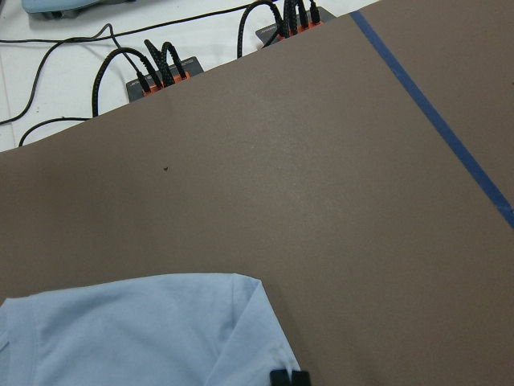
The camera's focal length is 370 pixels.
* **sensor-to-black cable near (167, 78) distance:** 0.37 metres
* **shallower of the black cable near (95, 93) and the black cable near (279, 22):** the black cable near (95, 93)
